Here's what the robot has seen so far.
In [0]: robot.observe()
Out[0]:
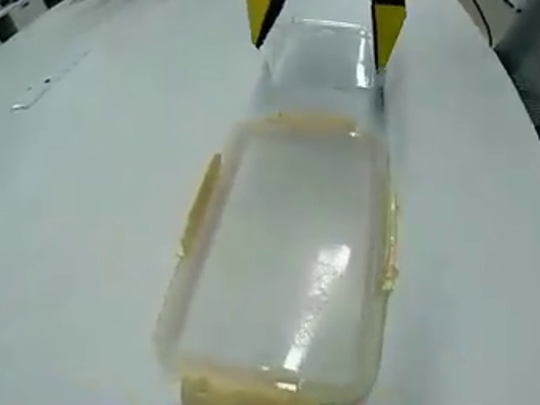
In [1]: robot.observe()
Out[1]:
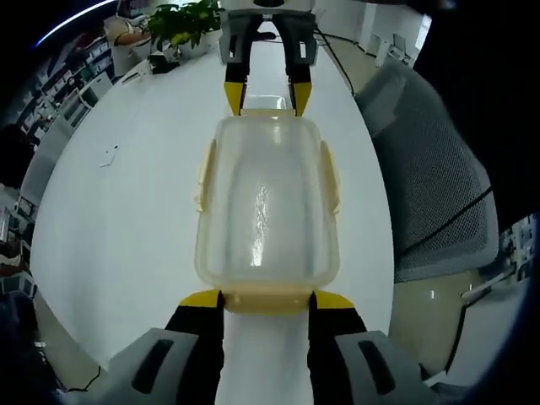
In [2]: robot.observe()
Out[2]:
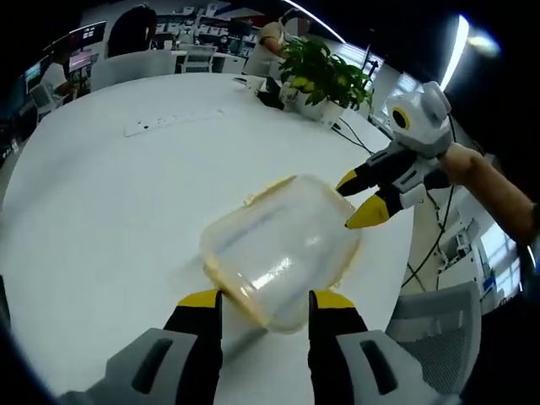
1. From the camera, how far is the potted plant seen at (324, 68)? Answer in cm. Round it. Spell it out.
Forty-five centimetres
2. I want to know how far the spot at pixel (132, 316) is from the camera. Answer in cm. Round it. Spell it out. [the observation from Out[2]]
Twelve centimetres
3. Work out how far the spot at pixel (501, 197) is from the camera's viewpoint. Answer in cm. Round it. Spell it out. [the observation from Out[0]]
Twenty centimetres
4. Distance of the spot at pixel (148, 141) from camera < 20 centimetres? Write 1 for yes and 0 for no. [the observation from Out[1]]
0
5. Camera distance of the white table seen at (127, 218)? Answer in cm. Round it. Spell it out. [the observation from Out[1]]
Twenty-four centimetres
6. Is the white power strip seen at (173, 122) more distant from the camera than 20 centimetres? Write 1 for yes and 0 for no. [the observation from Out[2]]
1
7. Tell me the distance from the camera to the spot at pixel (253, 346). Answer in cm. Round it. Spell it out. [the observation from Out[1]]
Seventeen centimetres
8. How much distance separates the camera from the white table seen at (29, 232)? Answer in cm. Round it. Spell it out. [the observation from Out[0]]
Twenty-one centimetres
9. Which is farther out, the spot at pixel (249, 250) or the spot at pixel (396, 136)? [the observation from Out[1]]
The spot at pixel (396, 136)
